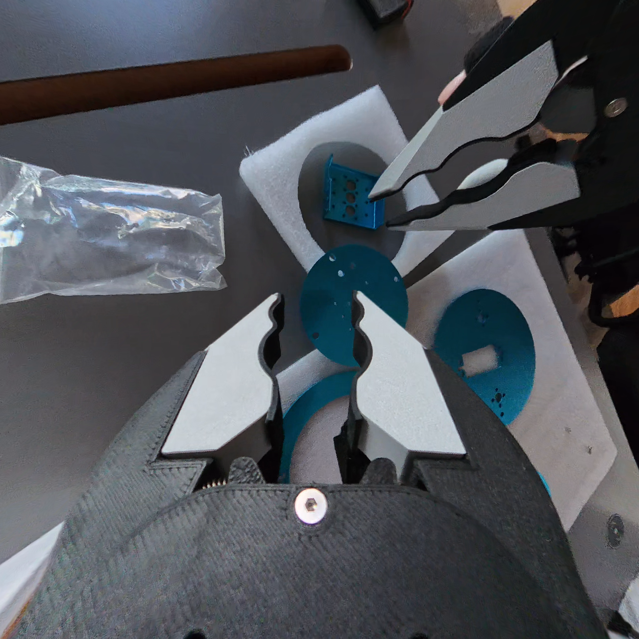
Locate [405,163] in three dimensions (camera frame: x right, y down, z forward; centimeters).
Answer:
(5.0, -9.1, 15.6)

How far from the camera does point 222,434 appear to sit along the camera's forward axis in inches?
2.63

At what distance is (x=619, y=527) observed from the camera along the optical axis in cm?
29.4

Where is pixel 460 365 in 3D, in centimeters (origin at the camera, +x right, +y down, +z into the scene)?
(11.6, 3.8, 21.9)

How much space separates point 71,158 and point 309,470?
219 millimetres

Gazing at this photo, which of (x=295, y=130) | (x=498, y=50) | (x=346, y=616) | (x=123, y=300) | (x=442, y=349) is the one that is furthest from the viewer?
(x=442, y=349)

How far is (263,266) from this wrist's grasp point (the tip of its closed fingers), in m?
0.04

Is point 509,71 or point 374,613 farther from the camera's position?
point 509,71

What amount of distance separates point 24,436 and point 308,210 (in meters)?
0.19

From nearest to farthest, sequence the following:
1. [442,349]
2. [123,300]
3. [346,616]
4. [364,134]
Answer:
[346,616] → [123,300] → [364,134] → [442,349]

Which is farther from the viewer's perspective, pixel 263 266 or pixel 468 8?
pixel 468 8

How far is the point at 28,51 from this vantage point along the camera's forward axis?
13.6 centimetres

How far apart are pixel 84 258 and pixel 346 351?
0.484 ft

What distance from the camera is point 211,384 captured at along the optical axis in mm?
81

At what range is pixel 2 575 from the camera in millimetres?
119

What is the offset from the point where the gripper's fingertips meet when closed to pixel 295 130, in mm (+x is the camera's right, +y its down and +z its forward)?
(-15, -104, 15)

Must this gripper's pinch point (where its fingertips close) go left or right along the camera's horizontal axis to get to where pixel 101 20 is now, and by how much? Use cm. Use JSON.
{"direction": "left", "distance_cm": 12.0}

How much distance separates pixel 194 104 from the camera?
163mm

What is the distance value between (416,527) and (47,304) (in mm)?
178

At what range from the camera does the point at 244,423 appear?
0.07m

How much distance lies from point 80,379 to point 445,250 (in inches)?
10.29

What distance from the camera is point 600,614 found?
0.27 metres

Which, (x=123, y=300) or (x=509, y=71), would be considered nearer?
(x=509, y=71)

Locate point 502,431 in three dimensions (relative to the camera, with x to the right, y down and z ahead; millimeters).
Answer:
(46, 28, 67)

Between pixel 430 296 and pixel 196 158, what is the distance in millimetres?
189

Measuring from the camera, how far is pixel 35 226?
0.12 meters

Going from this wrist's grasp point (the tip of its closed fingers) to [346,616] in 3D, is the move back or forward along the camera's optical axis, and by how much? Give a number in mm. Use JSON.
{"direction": "back", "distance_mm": 114}
